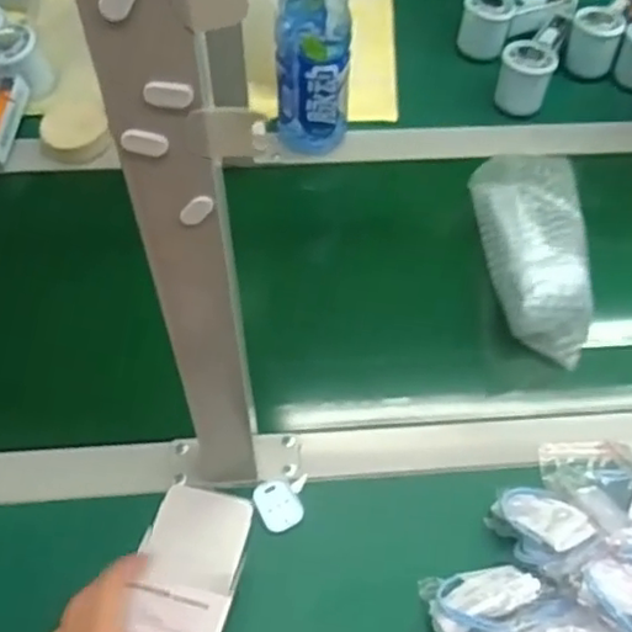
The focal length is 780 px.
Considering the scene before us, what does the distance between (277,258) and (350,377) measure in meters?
0.186

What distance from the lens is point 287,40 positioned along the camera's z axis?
28.92 inches

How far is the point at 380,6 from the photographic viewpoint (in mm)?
952

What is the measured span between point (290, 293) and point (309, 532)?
448 mm

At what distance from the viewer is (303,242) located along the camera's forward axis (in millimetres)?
957

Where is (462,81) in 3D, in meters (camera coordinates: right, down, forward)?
(0.167, -0.266, 0.875)

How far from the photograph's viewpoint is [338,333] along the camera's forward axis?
101.7 cm

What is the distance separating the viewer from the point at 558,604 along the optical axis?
0.523 m

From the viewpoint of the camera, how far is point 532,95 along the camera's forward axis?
0.816m

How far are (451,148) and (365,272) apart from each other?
22.9 centimetres

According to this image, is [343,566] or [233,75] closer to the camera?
[343,566]

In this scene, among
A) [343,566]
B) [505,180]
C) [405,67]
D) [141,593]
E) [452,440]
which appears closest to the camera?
[141,593]

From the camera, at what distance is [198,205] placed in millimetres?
348

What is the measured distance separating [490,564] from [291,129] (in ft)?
1.508

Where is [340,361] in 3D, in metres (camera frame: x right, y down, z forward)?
(0.033, 0.060, 1.016)

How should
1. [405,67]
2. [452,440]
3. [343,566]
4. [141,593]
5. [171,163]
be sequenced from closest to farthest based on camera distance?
1. [171,163]
2. [141,593]
3. [343,566]
4. [452,440]
5. [405,67]

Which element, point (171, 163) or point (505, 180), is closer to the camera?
point (171, 163)

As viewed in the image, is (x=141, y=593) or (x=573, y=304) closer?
(x=141, y=593)

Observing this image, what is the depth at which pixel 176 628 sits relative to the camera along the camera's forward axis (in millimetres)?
483

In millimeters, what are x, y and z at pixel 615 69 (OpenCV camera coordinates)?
(334, -275, 852)

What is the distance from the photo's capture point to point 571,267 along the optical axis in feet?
2.130

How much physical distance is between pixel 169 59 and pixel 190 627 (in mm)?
350

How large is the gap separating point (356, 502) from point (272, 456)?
0.076 m
